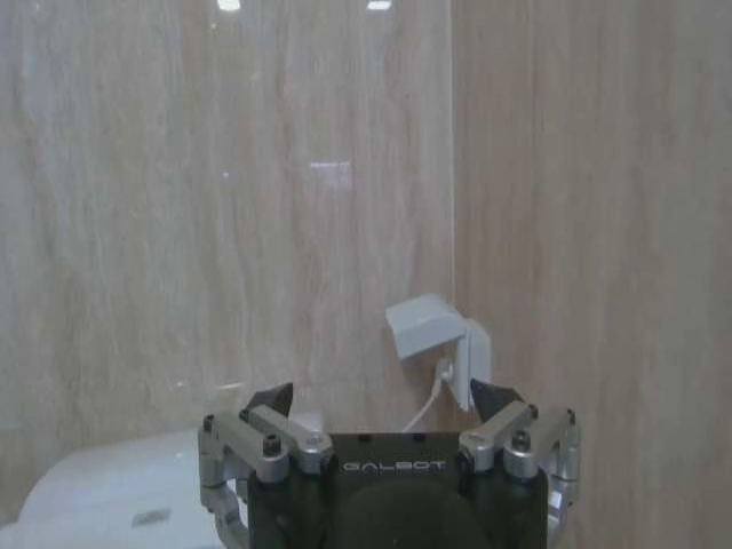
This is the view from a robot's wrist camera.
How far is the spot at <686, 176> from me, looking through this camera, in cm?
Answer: It's 26.4cm away.
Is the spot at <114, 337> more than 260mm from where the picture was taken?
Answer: Yes.
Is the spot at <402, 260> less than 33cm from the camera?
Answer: No.
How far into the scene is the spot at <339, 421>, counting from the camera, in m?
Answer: 0.709m from the camera.
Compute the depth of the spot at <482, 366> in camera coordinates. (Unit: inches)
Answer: Around 22.7in.
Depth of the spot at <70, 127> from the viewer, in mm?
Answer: About 587mm.
